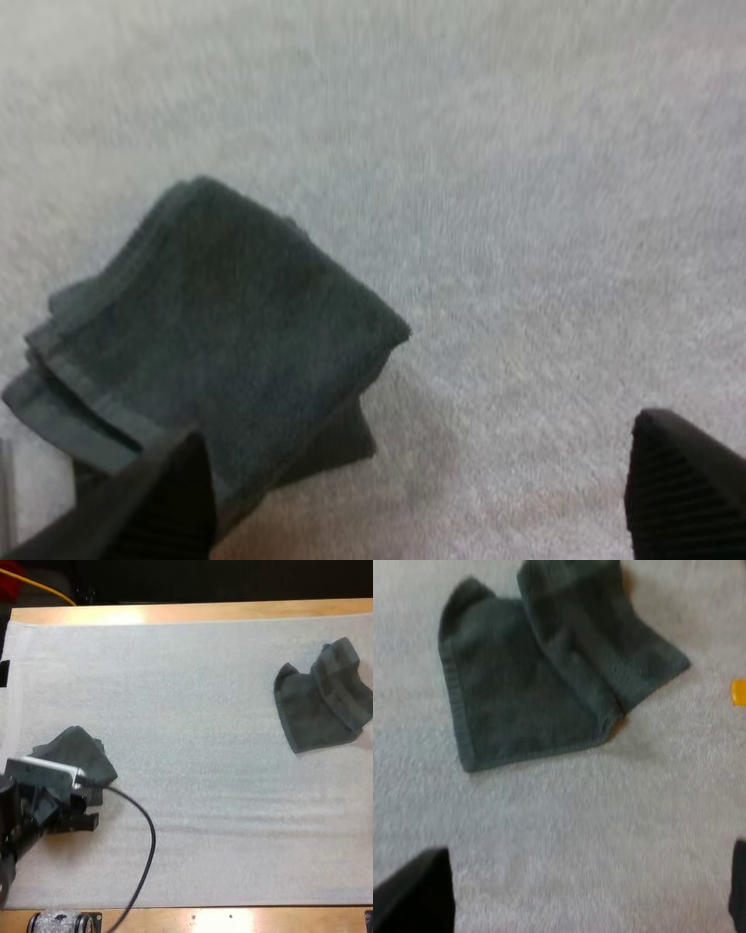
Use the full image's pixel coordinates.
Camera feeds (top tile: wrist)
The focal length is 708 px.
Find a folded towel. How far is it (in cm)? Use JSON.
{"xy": [211, 338], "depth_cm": 35.8}
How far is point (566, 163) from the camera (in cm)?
42.8
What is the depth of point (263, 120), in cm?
44.5
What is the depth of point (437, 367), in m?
0.386
